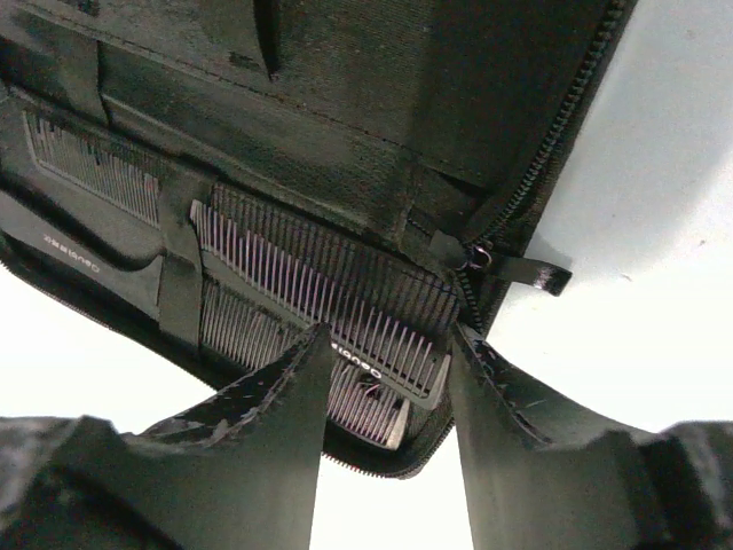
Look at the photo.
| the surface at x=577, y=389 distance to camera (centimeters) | 14 |
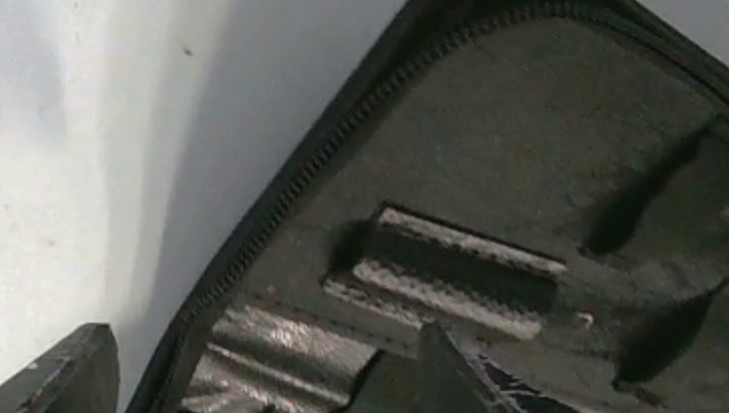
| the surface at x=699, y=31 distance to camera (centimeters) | 23 |
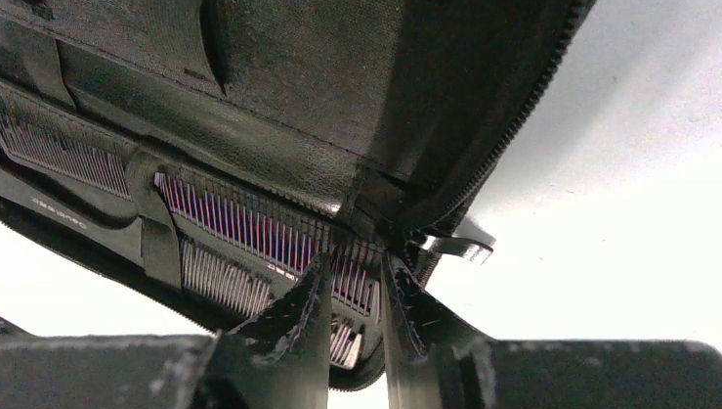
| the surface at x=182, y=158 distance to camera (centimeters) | 15 |
